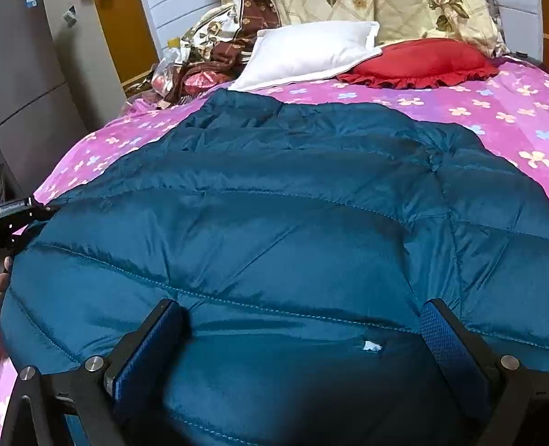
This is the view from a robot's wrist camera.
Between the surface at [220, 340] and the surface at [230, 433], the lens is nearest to the surface at [230, 433].
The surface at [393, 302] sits 0.105 m from the camera.
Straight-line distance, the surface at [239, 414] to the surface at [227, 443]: 0.012 m.
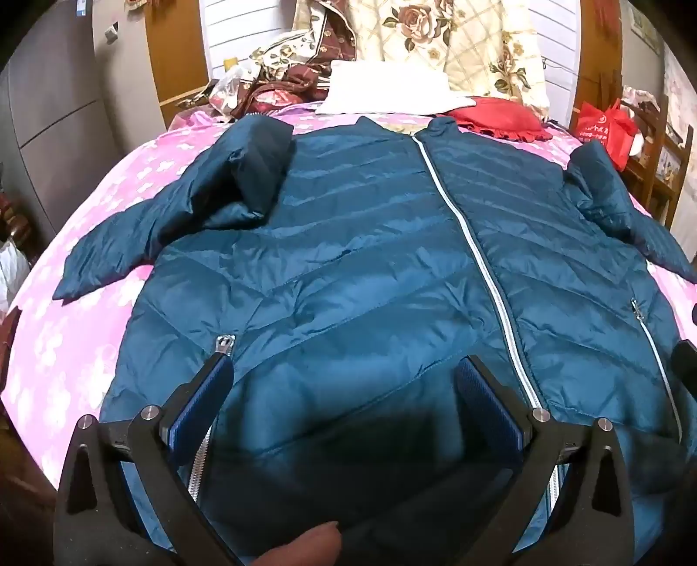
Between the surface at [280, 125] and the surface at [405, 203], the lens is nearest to the surface at [405, 203].
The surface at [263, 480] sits 0.096 m from the camera.
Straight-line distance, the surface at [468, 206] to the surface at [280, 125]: 0.252 m.
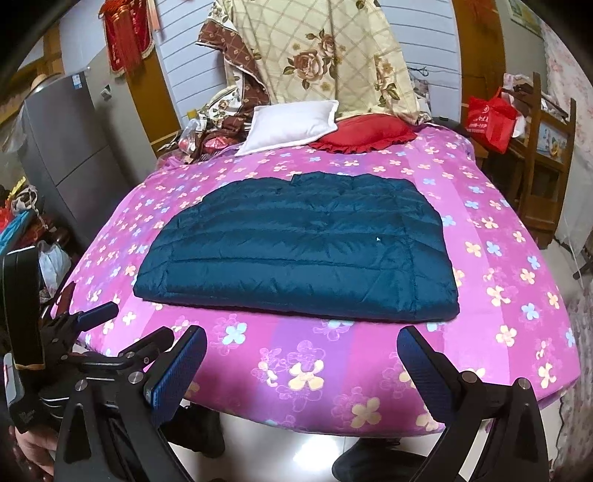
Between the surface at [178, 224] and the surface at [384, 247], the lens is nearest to the surface at [384, 247].
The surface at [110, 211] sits 1.173 m from the camera.
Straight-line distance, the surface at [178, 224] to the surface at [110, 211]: 1.302 m.
